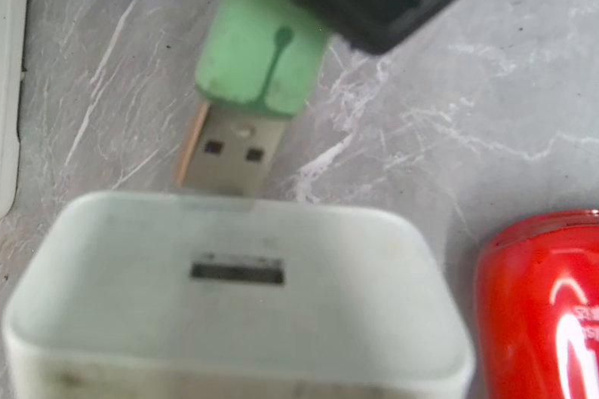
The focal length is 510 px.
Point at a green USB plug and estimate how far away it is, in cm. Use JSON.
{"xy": [265, 44], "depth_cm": 5.9}
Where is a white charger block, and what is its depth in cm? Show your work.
Pixel: (240, 349)
Edge pixels: (15, 389), (465, 389)
Apparent size = 465 - 15 = 450 px
Real size ~ 4.9 cm
Distance from the camera = focal length * real size / apparent size = 510 * 4.9 / 450 = 5.6 cm
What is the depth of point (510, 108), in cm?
14.9
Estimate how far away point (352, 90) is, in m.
0.17
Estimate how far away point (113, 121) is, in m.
0.22
